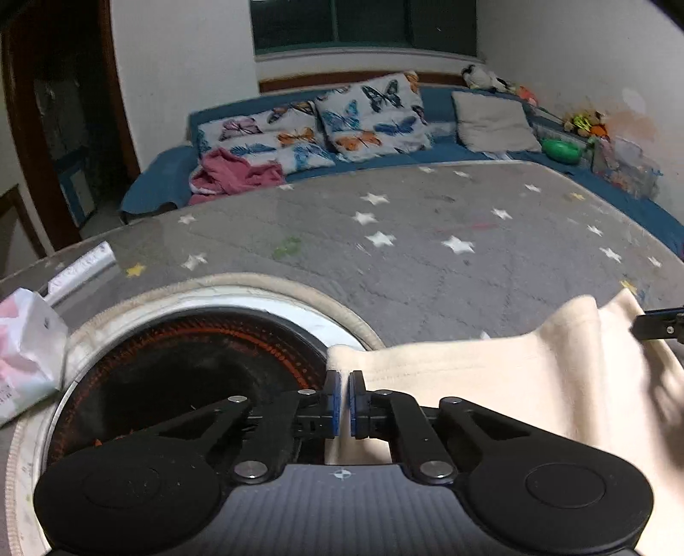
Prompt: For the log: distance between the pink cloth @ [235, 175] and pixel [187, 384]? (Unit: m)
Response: Just about 1.200 m.

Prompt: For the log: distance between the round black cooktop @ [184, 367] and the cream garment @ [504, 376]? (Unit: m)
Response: Just about 0.201 m.

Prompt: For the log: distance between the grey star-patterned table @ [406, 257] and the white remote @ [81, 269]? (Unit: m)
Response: Just about 0.348 m.

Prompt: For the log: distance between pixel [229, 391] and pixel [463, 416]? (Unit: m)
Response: Just about 0.141 m.

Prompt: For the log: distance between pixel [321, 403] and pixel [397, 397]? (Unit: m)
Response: Just about 0.026 m.

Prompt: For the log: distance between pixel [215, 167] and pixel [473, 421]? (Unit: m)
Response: Just about 1.381 m.

